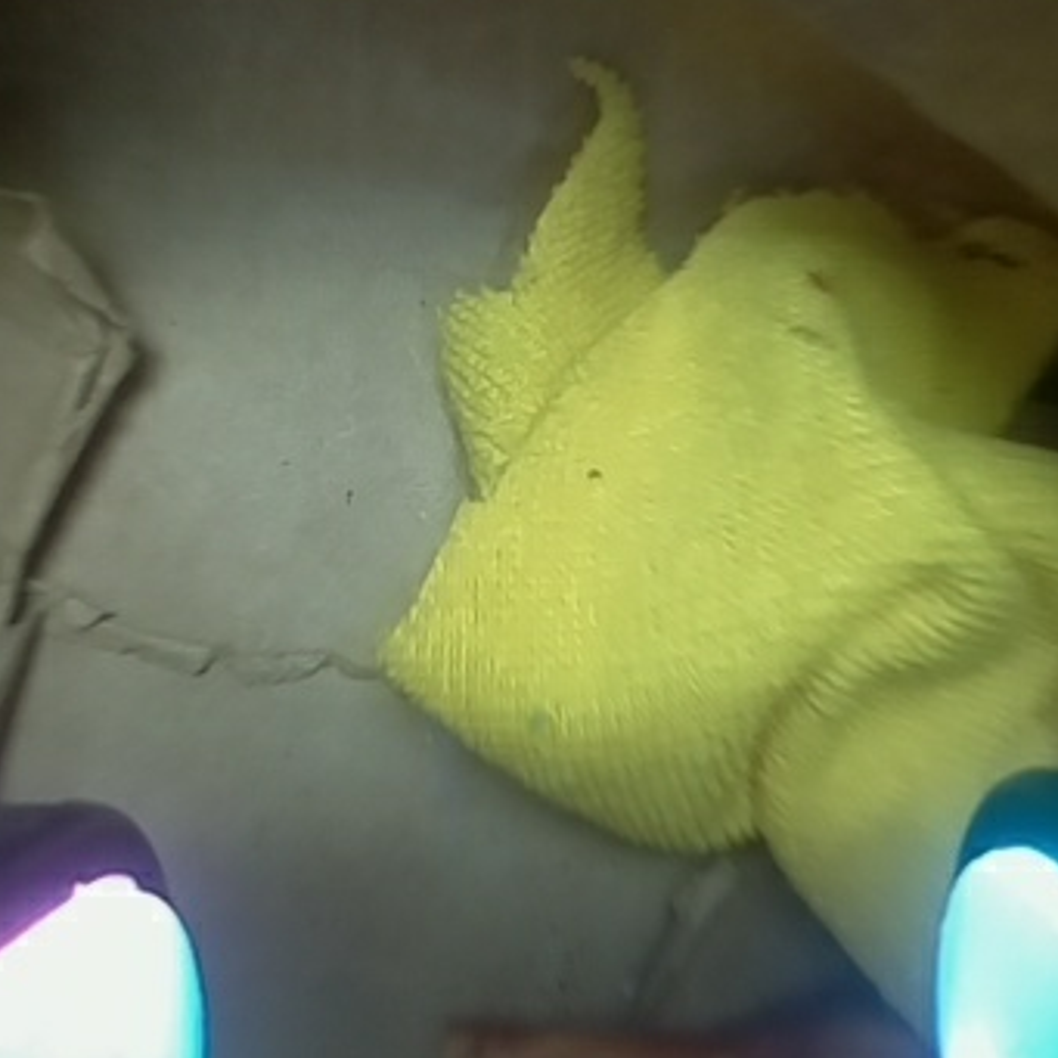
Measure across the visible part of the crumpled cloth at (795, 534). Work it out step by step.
Actual size ≈ 10.0 cm
Edges: (634, 843), (957, 227)
Size in pixels = √((957 - 634)² + (843 - 227)²) = 696 px
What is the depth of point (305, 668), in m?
0.147
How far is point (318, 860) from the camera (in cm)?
14.6
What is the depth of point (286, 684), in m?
0.147
